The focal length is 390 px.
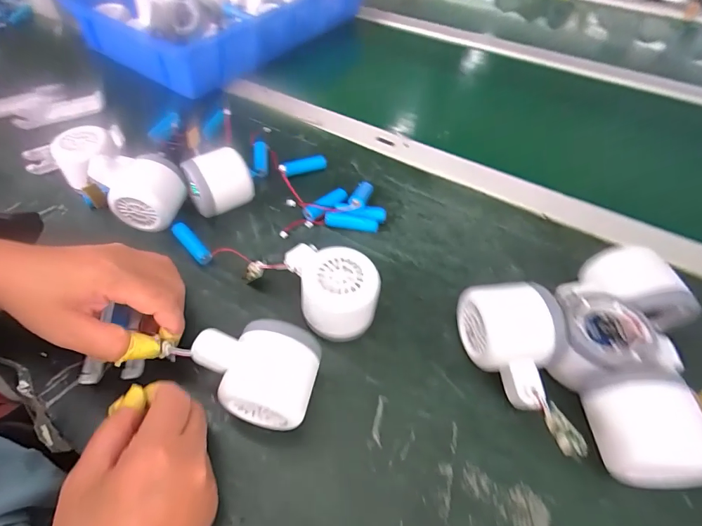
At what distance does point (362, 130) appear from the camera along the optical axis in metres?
0.494

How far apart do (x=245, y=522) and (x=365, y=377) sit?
12.3cm

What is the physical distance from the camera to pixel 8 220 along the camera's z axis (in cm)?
29.1

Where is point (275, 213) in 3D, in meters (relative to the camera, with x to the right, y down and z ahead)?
(-0.080, -0.053, 0.402)

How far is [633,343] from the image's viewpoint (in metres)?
0.288

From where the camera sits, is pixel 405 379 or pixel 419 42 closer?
pixel 405 379

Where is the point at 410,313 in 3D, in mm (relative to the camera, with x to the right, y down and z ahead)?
(49, 42, 344)

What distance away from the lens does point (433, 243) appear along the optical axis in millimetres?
393

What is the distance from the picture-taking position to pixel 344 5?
0.619 metres

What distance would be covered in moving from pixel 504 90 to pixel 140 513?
2.493 ft

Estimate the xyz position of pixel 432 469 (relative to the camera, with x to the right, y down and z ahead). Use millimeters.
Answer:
(52, 136, 273)

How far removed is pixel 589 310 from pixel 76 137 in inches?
19.31

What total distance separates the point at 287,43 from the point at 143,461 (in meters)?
0.647

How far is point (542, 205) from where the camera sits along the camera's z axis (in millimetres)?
428

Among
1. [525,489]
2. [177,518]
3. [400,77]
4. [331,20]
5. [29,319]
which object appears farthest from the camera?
[400,77]

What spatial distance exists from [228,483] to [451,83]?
2.338 ft

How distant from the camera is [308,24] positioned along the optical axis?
0.623 metres

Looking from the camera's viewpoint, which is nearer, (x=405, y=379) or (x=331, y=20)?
(x=405, y=379)

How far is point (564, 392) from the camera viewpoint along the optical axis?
31.5 centimetres

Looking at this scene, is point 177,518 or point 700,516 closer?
point 177,518

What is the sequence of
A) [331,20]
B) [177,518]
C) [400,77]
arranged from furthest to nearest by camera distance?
1. [400,77]
2. [331,20]
3. [177,518]

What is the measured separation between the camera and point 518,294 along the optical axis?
0.303 m

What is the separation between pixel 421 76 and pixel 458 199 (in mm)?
408
